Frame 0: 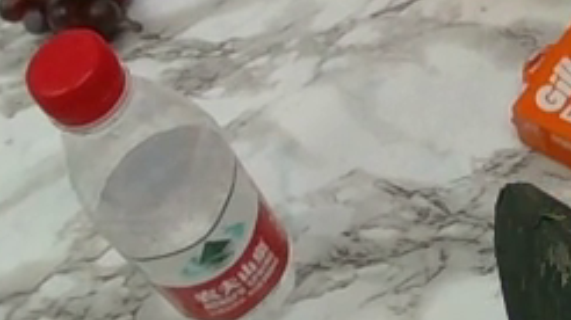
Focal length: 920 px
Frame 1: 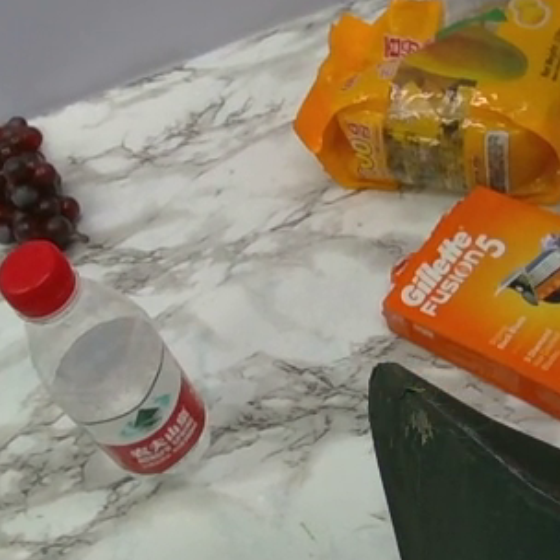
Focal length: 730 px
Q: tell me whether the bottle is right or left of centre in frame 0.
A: left
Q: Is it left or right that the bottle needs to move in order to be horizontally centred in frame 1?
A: right
